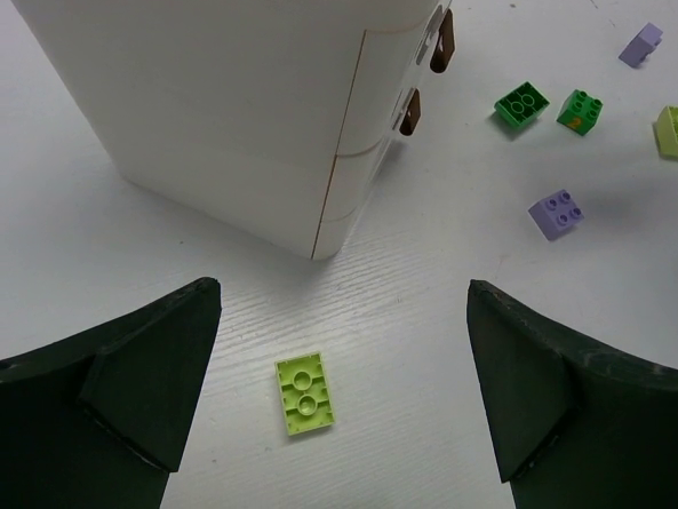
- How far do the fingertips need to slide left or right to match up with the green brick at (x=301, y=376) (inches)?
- For the fingers to line up with the green brick at (x=301, y=376), the hand should shift 1.3 inches to the left.
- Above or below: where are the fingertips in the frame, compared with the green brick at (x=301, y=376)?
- In the frame, the fingertips are above the green brick at (x=301, y=376).
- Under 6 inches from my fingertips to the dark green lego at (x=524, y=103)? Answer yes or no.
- no
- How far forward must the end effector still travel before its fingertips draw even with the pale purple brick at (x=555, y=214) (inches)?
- The approach depth from the fingertips to the pale purple brick at (x=555, y=214) is about 7.1 inches.
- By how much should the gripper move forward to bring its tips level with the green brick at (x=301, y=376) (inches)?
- The axial distance from the jaws to the green brick at (x=301, y=376) is 1.5 inches.
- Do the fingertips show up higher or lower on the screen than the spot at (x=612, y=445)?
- In the image, the fingertips appear higher than the spot at (x=612, y=445).
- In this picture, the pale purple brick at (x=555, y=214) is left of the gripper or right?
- To grasp the pale purple brick at (x=555, y=214), the jaws have to slide right.
